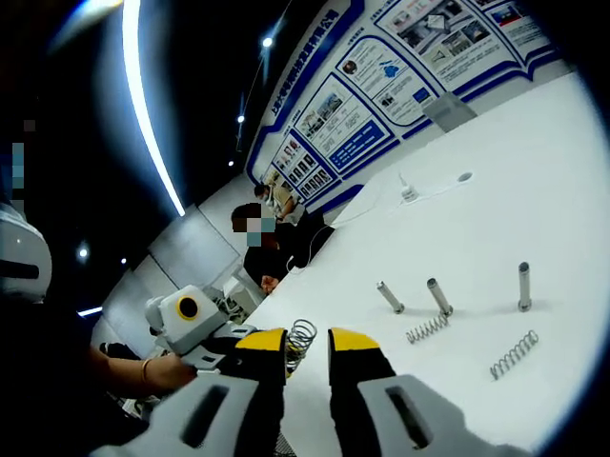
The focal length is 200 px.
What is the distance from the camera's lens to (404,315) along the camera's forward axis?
0.768 feet

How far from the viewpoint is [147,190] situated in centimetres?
268.9

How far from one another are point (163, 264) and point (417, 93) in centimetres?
540.4

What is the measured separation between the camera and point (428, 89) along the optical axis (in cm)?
129.3

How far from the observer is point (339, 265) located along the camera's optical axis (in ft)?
1.747

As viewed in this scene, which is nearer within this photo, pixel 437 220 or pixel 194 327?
pixel 194 327

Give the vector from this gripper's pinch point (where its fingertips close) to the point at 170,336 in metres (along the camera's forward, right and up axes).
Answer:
(0.026, -0.148, -0.043)

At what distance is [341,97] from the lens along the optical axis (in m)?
1.984

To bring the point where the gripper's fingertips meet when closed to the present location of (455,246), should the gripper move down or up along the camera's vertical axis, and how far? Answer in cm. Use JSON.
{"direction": "up", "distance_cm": 4.5}

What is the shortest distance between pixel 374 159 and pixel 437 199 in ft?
7.508

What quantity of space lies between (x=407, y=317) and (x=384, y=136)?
2.375 metres

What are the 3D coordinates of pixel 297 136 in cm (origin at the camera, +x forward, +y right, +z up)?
(292.3, -17.2, 158.0)

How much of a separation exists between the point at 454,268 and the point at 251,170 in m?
4.955

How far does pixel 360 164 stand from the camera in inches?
102.98

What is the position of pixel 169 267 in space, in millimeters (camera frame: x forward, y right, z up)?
(3745, -3190, -724)

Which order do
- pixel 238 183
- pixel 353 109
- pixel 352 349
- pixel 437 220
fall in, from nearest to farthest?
pixel 352 349, pixel 437 220, pixel 353 109, pixel 238 183

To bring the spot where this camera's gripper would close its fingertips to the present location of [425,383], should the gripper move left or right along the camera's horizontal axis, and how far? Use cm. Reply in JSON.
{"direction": "right", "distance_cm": 11.1}

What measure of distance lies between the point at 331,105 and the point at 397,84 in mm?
939

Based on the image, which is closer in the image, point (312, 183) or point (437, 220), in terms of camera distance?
point (437, 220)

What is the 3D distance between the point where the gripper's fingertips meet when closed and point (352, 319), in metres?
0.215

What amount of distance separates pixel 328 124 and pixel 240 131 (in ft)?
6.703

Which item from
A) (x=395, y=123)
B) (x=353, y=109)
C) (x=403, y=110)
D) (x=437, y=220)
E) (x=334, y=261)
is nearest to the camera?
(x=437, y=220)

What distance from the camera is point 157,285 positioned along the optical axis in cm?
351.3

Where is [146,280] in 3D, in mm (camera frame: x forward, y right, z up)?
(3396, -3721, -1031)

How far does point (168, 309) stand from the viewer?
0.162 m

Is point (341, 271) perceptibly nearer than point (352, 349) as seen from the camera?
No

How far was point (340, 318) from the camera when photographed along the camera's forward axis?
1.108 feet
